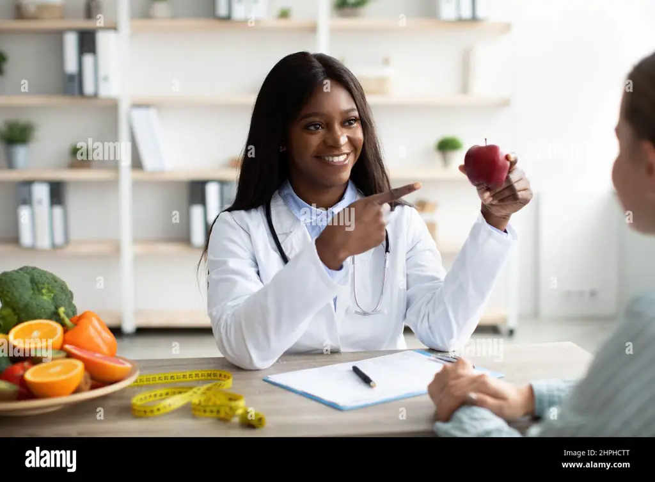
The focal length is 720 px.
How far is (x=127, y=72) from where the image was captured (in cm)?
409

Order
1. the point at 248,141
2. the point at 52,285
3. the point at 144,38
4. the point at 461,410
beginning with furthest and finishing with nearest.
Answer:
the point at 144,38
the point at 248,141
the point at 52,285
the point at 461,410

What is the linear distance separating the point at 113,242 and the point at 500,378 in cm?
337

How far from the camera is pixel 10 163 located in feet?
13.5

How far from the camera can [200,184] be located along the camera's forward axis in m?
4.05

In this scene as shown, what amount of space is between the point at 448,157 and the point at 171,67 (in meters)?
1.70

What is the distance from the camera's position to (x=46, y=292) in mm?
1244

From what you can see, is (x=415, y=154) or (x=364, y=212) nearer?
(x=364, y=212)

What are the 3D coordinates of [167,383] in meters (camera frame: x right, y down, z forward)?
(-0.27, 0.24, 1.23)

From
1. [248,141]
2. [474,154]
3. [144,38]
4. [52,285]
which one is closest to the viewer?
[52,285]

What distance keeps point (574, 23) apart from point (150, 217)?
9.26 ft

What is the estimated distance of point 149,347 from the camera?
12.5ft

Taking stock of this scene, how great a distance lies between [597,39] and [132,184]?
2.94m

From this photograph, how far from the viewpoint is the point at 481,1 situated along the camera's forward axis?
13.3ft

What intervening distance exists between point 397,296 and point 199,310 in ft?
9.06

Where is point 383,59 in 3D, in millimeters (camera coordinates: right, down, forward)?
(324, -1048, 4160)

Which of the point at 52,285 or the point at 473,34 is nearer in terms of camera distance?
the point at 52,285

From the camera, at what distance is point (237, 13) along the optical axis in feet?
13.1

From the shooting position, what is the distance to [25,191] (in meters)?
3.99

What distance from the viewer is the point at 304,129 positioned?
167cm

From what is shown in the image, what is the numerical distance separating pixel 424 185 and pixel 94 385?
3389 mm

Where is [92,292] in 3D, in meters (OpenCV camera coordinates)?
(-1.41, 0.31, 4.32)
